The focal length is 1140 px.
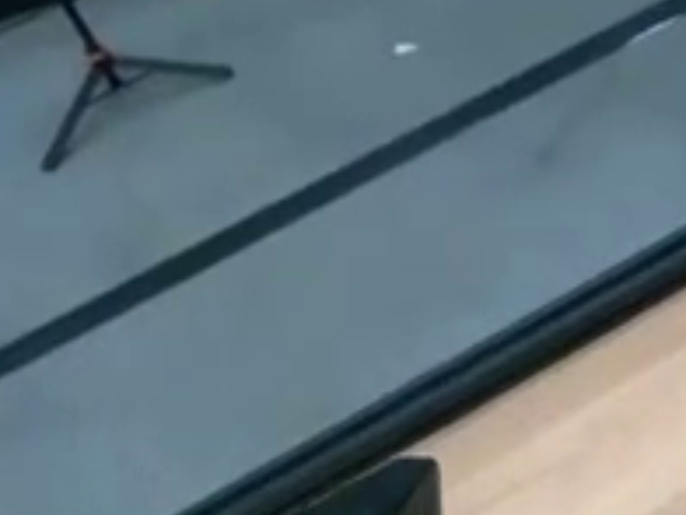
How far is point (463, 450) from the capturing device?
1.749 ft

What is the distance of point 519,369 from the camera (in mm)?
548

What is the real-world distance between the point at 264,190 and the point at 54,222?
40.0 centimetres

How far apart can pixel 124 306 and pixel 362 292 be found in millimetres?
421

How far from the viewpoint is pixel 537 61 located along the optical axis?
2174mm

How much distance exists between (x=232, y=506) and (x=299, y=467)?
3.4cm

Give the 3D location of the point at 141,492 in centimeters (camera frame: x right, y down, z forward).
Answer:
(-27.6, 34.1, 173.8)

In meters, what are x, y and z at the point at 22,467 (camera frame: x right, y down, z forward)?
(-0.462, 0.319, 1.851)

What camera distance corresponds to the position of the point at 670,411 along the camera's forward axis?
0.506m

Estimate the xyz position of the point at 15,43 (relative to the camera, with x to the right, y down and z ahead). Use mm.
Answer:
(-697, -472, 2792)

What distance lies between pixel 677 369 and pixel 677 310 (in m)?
0.038

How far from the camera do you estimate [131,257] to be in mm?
2128

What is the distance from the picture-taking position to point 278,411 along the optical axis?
1761 millimetres

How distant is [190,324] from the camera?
1954 millimetres

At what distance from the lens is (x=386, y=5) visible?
2467 mm

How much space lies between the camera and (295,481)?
542 mm
